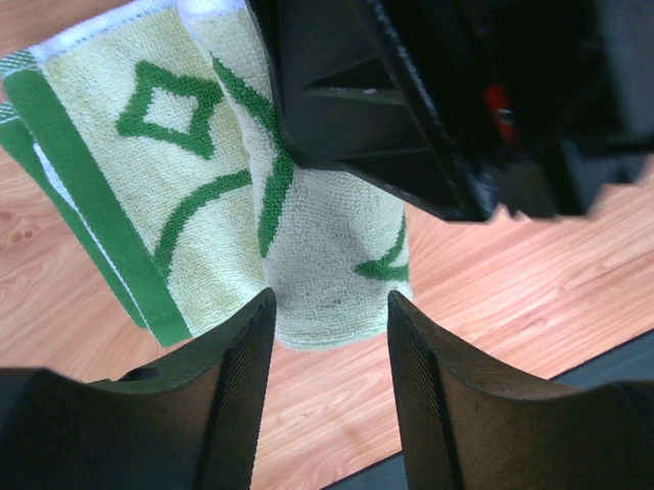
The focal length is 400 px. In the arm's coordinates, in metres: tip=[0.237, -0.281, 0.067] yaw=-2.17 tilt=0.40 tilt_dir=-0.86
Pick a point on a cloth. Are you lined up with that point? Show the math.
Cloth: pixel (137, 116)
Going straight down, the gripper lands at: (330, 302)
Offset right in the image: about -0.070 m
Offset up in the image: about 0.061 m
Image right, in the arm's axes = (cos(yaw), sin(yaw)) = (cos(-2.17), sin(-2.17)) = (-0.564, -0.826)
Image up, in the arm's axes = (-sin(yaw), cos(yaw)) = (0.826, -0.564)
Move = offset right * image right + offset up * image up = -0.070 * (-0.564, -0.826) + 0.061 * (0.826, -0.564) = (0.090, 0.023) m
New position = tip + move = (0.237, -0.281) + (0.090, 0.023) = (0.327, -0.258) m
Length of the move = sqrt(0.090^2 + 0.023^2) = 0.093 m
Lined up (within 0.02 m)? 0.093 >= 0.02, so no
